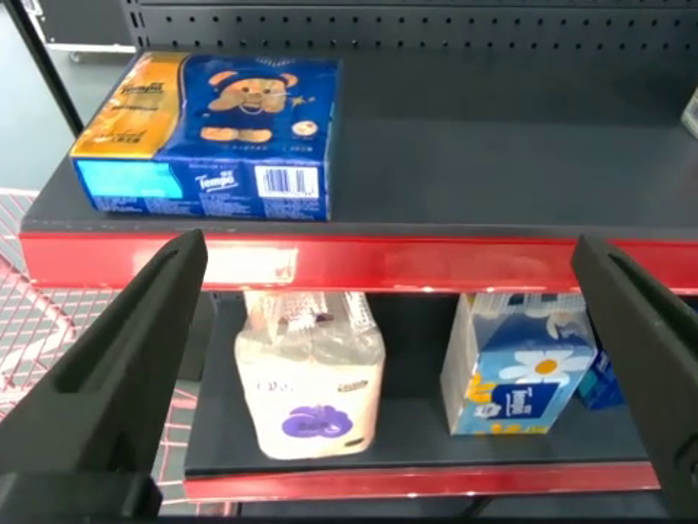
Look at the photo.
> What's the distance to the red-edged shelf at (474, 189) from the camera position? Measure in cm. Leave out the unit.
37.3
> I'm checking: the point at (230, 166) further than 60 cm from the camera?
nope
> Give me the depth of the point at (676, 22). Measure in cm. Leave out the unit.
49.4
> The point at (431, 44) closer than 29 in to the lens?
yep
